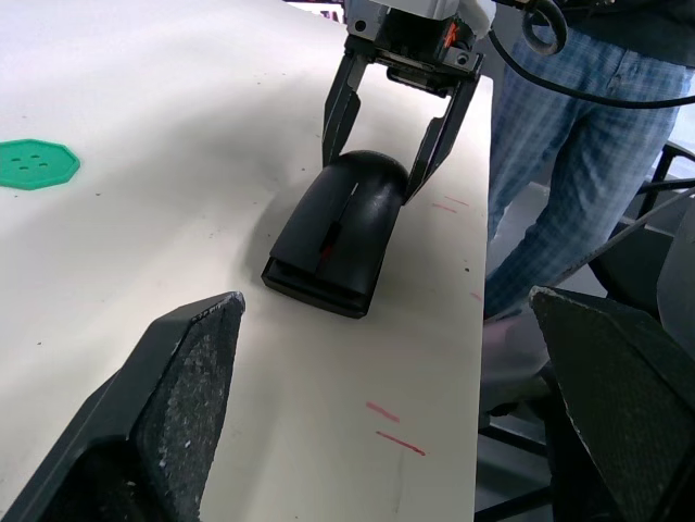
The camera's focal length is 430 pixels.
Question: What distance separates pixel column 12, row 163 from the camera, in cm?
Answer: 24.3 cm

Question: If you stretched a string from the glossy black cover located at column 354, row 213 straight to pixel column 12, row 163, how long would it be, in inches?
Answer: 7.9 in

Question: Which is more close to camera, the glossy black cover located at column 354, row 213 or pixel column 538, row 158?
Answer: The glossy black cover located at column 354, row 213

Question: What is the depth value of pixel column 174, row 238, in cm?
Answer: 23.4 cm

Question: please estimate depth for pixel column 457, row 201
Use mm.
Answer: 351 mm

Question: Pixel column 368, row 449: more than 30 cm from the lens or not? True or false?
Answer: False

